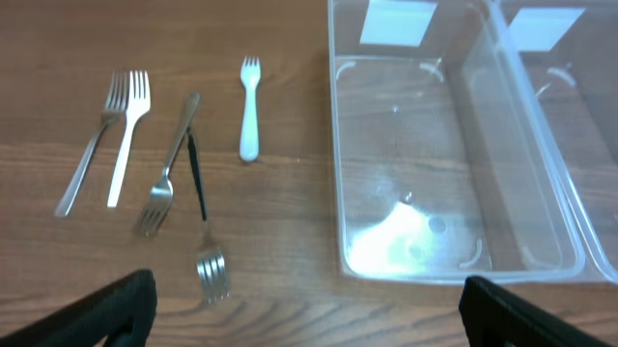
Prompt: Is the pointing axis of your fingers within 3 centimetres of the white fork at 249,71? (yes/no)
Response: No.

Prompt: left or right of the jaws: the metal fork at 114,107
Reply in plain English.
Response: Left, judging by the image.

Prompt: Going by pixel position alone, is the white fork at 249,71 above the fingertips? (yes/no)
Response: Yes.

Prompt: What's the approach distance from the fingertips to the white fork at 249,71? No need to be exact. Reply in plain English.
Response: The white fork at 249,71: 36 centimetres.

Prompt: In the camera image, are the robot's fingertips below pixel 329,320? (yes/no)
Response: No.

